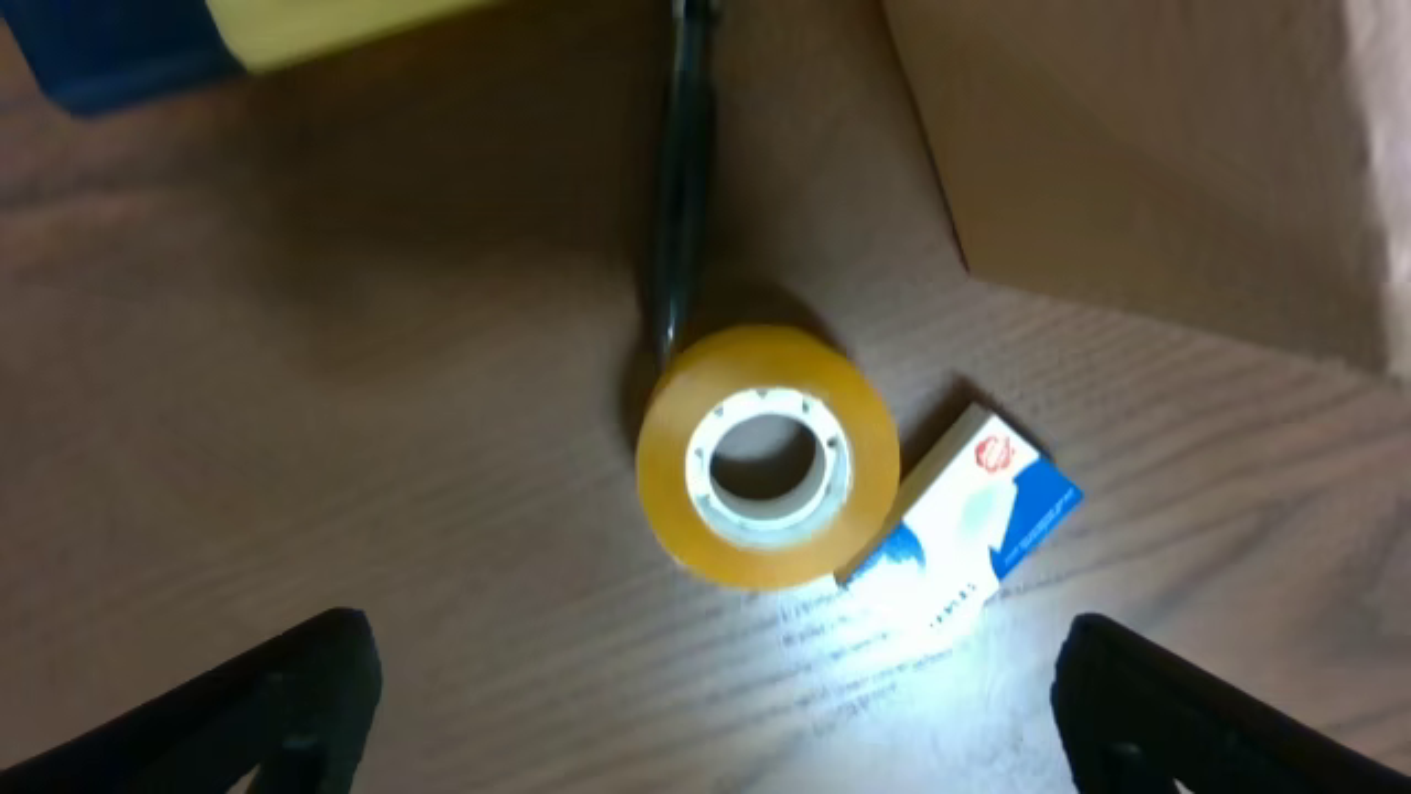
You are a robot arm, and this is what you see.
Operator: What gripper opening do I need for the yellow tape roll near column 757, row 543 (metres)? No need to be exact. Leave out the unit.
Robot: 0.05
Operator: Depth to the yellow tape roll near column 757, row 543, please. I need it in metres. No need to be exact. Leave out the unit.
Robot: 0.15
